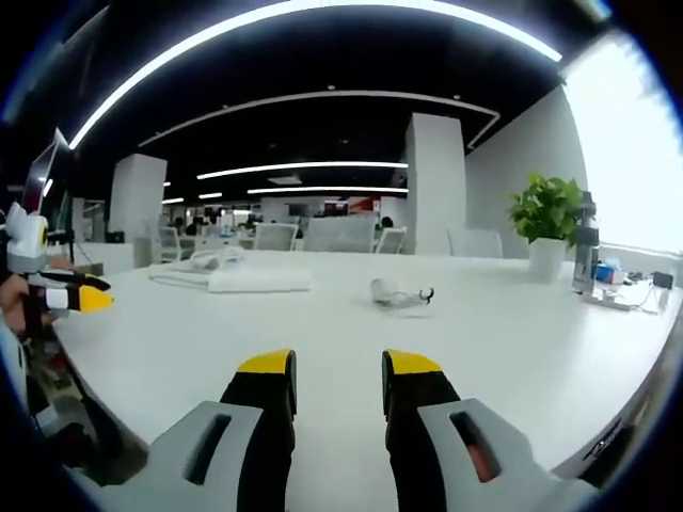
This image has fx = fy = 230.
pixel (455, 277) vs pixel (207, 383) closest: pixel (207, 383)
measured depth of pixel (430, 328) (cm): 26.3
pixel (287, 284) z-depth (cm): 42.3
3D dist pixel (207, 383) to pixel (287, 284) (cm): 29.1
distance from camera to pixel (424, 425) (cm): 5.1
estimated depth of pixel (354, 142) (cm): 376.8
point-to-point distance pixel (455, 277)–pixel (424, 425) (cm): 61.4
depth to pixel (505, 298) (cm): 36.5
